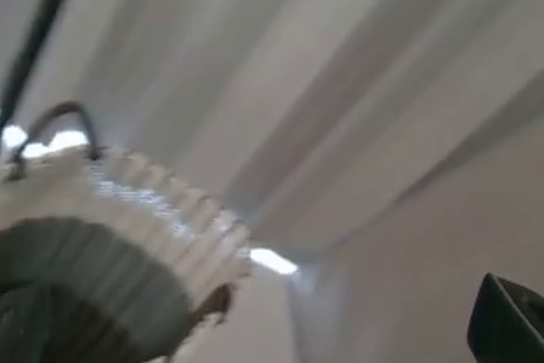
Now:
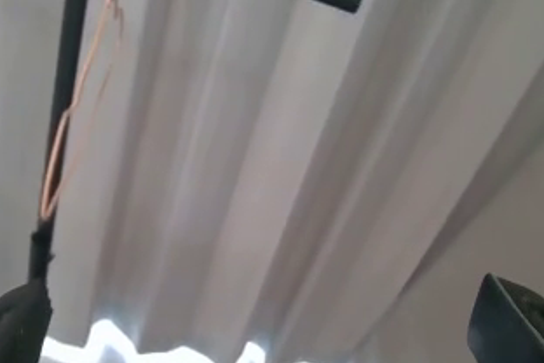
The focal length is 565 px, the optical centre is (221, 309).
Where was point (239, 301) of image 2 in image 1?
[232, 156]
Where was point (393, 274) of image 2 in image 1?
[393, 182]
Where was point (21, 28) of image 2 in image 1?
out of view
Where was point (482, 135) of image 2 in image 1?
[541, 53]
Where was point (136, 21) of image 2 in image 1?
out of view
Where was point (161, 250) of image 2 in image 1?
[172, 62]
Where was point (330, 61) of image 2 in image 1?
out of view
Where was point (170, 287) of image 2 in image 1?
[165, 113]
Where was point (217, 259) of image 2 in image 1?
[227, 97]
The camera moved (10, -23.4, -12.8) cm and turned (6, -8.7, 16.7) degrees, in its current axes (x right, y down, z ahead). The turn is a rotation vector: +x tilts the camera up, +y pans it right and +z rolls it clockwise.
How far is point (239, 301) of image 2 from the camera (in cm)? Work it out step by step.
In image 1: (232, 156)
Lens distortion: small
With the camera's turn undone = (232, 156) rotated by (-6, 8.7, -16.7) degrees = (281, 207)
Parallax in y = 207 − 301 = -94 px
Pixels from centre = 207 − 309 = -102 px
Depth = (focal length × move down − pixels from centre × move ahead) / parallax = (565 × (-23.4) − (-102) × (-12.8)) / (-94) = (-13221 − 1305.6) / (-94) = -14526.6 / (-94) = 154.5 cm
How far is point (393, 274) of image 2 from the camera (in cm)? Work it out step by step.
In image 1: (393, 182)
Lens distortion: small
With the camera's turn undone = (393, 182) rotated by (-6, 8.7, -16.7) degrees = (448, 179)
Parallax in y = 179 − 274 = -95 px
Pixels from centre = 179 − 309 = -130 px
Depth = (focal length × move down − pixels from centre × move ahead) / parallax = (565 × (-23.4) − (-130) × (-12.8)) / (-95) = (-13221 − 1664) / (-95) = -14885 / (-95) = 156.7 cm
